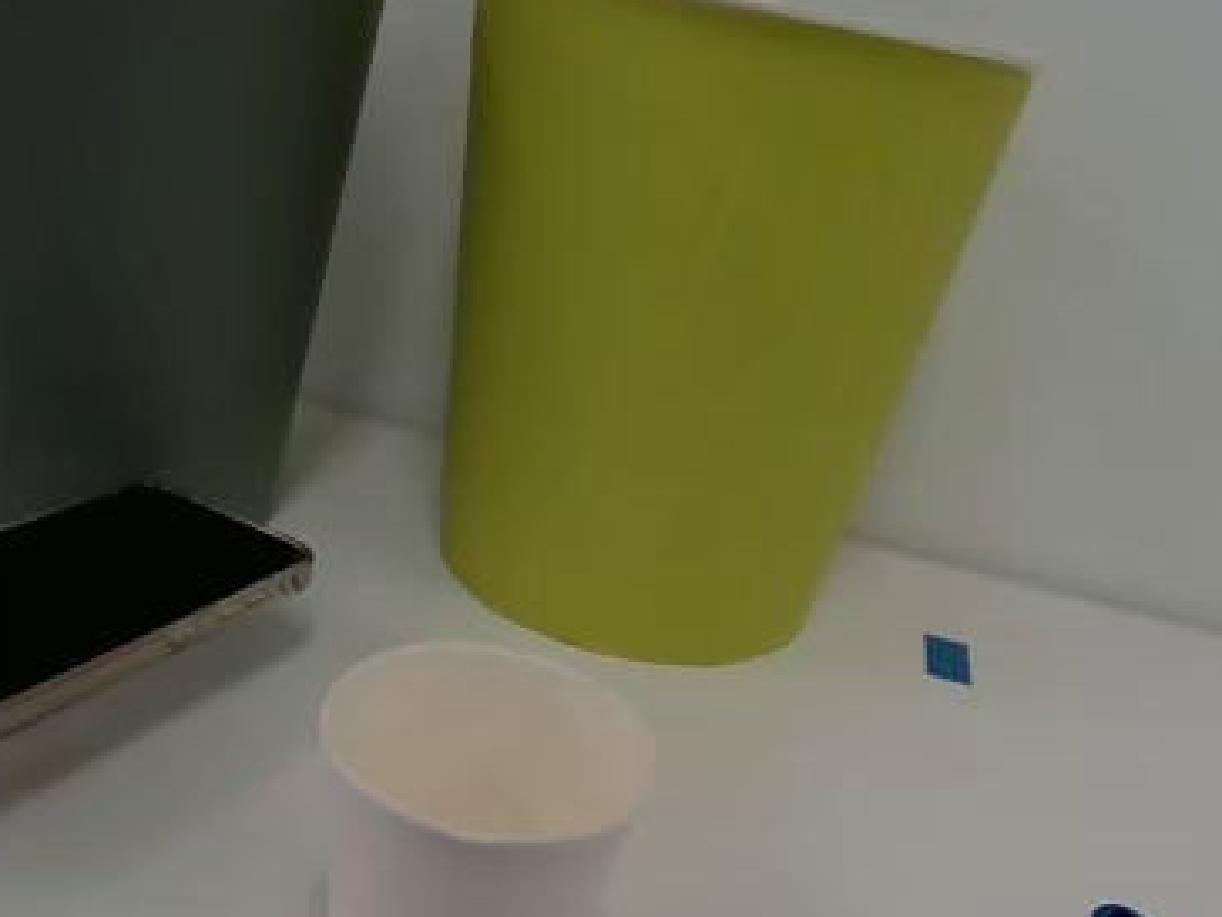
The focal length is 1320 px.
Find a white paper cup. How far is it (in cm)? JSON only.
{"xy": [478, 858], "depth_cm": 25.1}
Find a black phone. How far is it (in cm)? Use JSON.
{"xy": [28, 616], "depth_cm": 36.3}
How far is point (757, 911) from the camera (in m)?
0.375
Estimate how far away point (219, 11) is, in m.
0.385
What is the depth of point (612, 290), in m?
0.424
